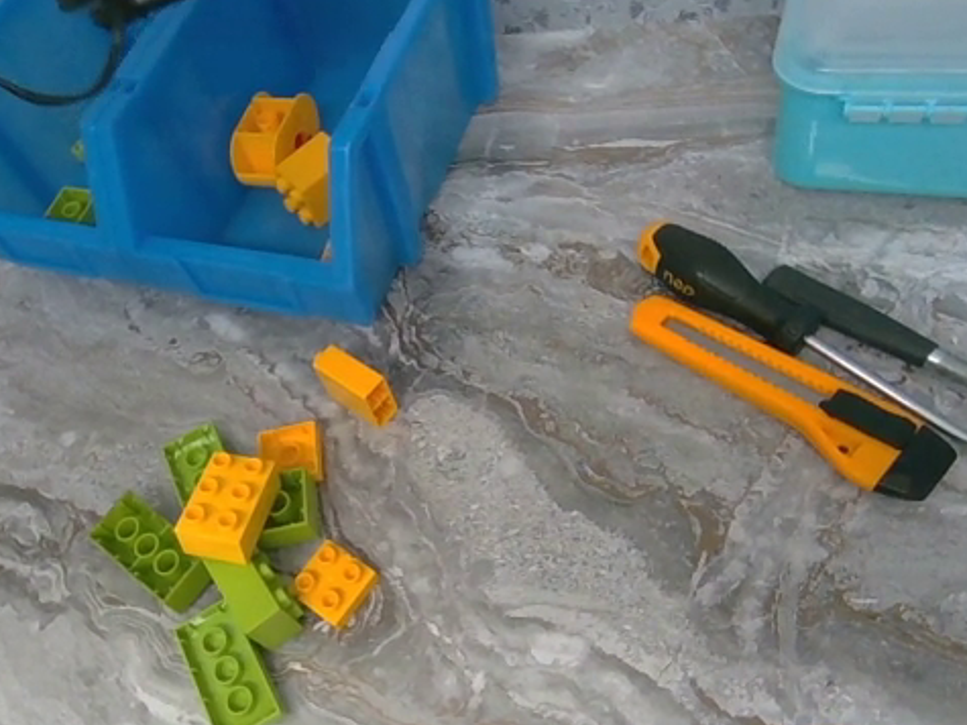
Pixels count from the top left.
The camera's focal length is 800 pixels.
Edge to edge, the orange lego at (229, 506) spans 3.4 centimetres.
The true length of the orange lego at (229, 506), not its pixel size, is 5.1 centimetres.
In camera coordinates, the lime green lego at (133, 534) has a depth of 40.1 centimetres.
